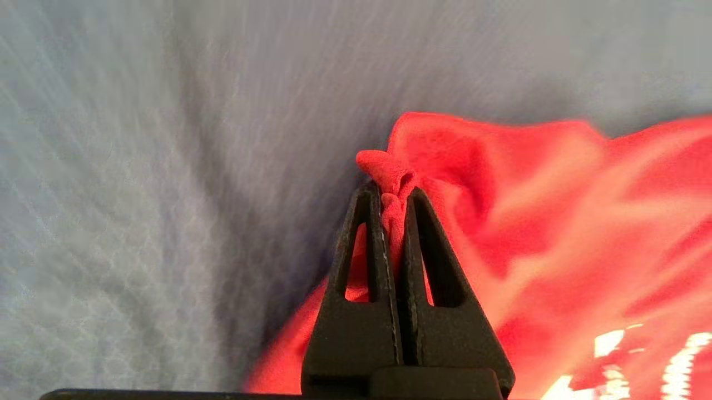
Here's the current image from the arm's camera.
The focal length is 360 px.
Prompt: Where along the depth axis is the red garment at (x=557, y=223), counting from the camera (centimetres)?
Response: 14.7 centimetres

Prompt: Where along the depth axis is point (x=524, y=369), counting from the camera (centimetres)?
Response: 16.0 centimetres

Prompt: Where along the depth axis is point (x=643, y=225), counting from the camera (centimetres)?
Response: 16.3 centimetres

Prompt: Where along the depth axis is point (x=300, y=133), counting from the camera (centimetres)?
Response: 12.5 centimetres

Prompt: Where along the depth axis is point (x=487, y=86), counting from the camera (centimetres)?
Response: 14.2 centimetres

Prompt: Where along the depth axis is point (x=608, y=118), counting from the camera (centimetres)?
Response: 16.6 centimetres

